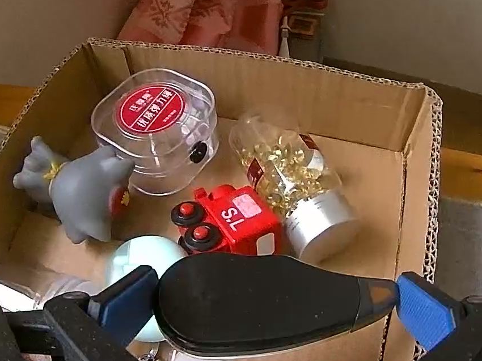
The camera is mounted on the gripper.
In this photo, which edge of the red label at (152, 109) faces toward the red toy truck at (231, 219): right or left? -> right
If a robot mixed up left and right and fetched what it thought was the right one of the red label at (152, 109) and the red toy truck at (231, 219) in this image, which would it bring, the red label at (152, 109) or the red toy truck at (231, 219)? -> the red label
